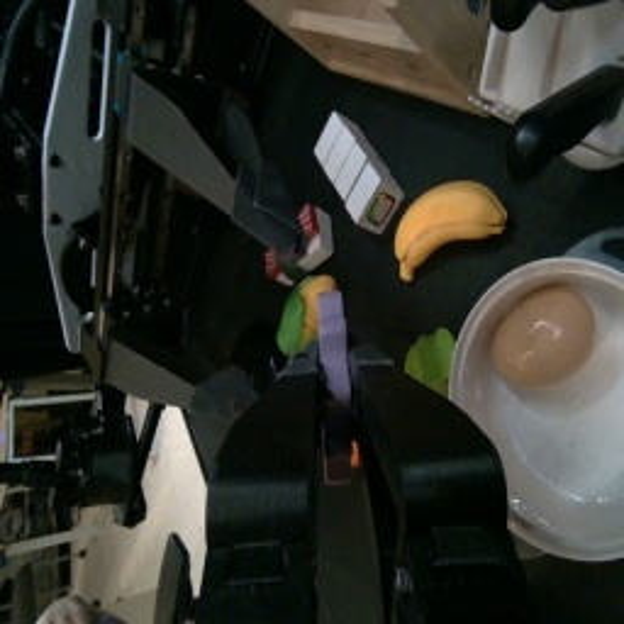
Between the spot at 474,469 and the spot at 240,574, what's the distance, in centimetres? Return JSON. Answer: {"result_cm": 4.6}
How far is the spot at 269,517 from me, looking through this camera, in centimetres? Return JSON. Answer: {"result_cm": 7.0}
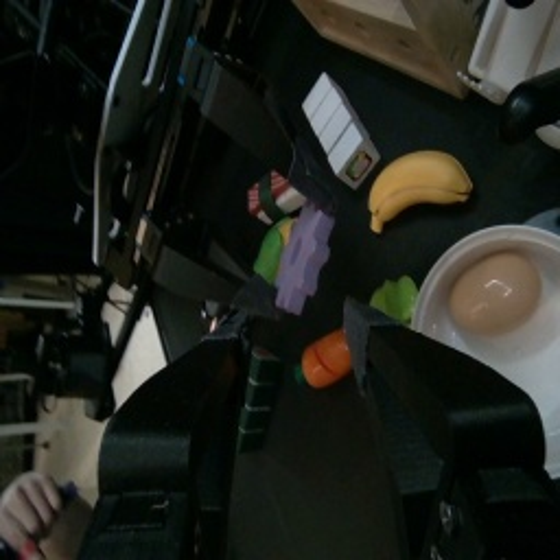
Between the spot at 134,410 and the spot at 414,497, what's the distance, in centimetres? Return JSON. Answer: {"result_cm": 8.0}
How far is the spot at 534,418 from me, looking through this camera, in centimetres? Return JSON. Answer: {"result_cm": 7.1}
